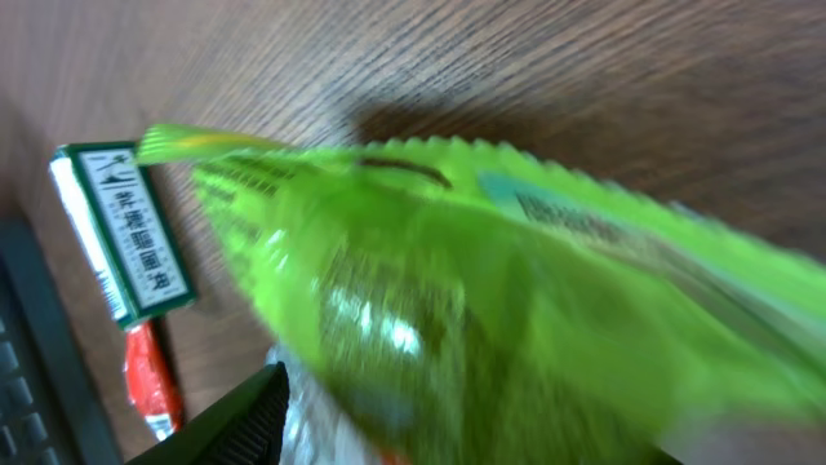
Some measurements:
Along the camera's viewing axis, the narrow green box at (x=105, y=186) is 0.207 metres out.
For the arm to point straight at the red packet, its up/down shift in the gripper's own frame is 0.130 metres down.
Before approaching the narrow green box, the arm must first move 0.152 metres to the left and 0.005 metres up.
The left/right displacement of the red packet relative to the tool tip is 0.167 metres to the left.
Counting only the direction the gripper points, the red packet is ahead of the jaw tips by 0.128 metres.
